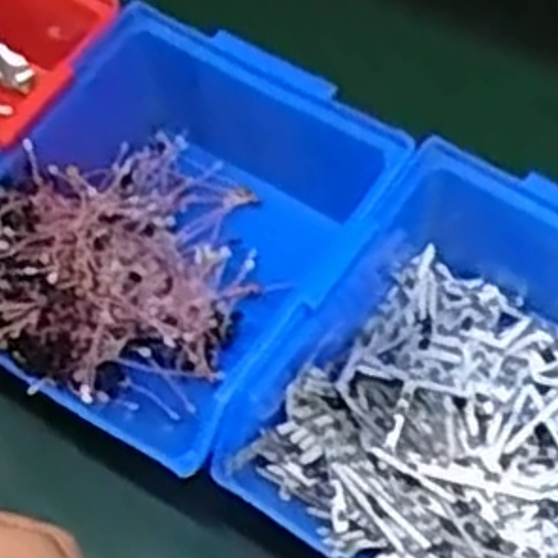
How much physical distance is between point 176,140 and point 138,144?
19mm

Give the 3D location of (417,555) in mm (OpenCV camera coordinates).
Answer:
(43, 86, 389)

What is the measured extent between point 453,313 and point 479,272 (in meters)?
0.021

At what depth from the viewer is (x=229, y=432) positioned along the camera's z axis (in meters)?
0.391

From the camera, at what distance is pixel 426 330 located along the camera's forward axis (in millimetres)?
441

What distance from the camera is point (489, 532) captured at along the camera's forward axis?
1.300ft

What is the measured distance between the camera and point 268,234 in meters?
0.477

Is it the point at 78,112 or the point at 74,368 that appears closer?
the point at 74,368

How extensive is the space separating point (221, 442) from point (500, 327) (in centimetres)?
12.0

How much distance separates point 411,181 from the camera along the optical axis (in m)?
0.422

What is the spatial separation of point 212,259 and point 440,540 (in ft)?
0.462

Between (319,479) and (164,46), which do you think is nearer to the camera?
(319,479)

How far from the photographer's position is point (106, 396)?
0.428 meters

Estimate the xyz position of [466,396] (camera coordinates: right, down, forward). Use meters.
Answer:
(0.062, 0.039, 0.419)

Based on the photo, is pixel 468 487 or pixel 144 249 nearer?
pixel 468 487

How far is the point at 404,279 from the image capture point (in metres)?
0.457

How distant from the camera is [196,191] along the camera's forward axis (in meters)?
0.491

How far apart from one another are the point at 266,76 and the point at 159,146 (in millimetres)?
60

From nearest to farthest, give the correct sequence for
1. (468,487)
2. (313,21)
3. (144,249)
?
(468,487) → (144,249) → (313,21)

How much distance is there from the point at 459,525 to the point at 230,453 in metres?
0.076

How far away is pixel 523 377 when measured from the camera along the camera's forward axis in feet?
1.439

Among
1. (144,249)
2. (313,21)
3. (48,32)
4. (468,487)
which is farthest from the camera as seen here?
(313,21)

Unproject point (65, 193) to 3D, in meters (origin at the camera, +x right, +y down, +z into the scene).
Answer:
(-0.077, -0.031, 0.447)
